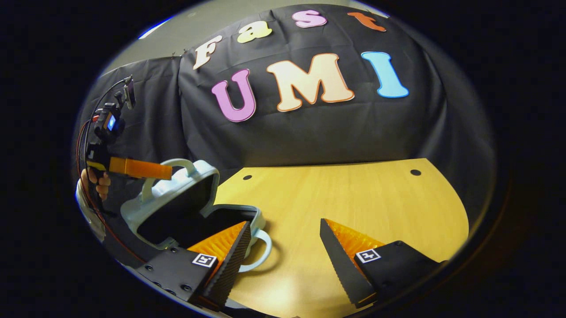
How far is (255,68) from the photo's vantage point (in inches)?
23.75

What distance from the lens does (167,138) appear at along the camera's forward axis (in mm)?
746

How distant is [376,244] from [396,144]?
746mm

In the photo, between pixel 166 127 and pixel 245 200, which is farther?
pixel 166 127

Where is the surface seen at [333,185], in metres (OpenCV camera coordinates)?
(0.215, 0.109, 0.571)

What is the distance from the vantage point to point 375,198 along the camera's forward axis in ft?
1.382

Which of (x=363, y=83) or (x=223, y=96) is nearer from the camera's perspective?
(x=363, y=83)

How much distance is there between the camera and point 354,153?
67.2 cm

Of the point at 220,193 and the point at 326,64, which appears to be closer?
the point at 326,64

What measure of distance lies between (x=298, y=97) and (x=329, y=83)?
0.176 meters

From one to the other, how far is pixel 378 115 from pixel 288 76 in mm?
500

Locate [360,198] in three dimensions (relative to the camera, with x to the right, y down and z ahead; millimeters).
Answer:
(285, 148, 453)

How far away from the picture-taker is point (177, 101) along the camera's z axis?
775mm

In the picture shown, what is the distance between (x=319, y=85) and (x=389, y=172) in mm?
583

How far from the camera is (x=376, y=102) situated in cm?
51.6

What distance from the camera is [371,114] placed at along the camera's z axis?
552 mm

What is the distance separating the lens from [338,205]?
1.481ft

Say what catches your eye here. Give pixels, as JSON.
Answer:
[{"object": "suitcase", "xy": [185, 207]}]
